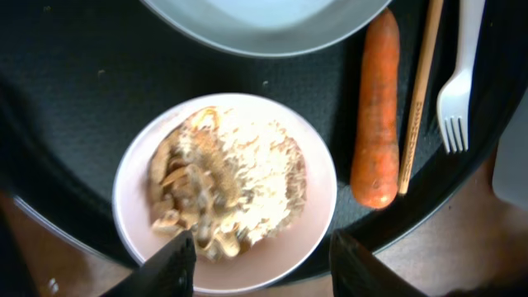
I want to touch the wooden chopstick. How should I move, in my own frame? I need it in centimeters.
11.2 to the right, then 5.7 up, then 12.3 forward

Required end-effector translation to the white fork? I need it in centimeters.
13.8 to the right, then 2.5 up, then 12.0 forward

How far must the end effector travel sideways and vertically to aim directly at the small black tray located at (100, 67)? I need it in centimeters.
9.7 to the left, then 4.6 up

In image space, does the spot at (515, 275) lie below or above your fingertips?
Below

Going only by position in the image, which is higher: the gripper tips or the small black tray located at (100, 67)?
The small black tray located at (100, 67)

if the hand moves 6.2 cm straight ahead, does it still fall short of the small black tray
Yes

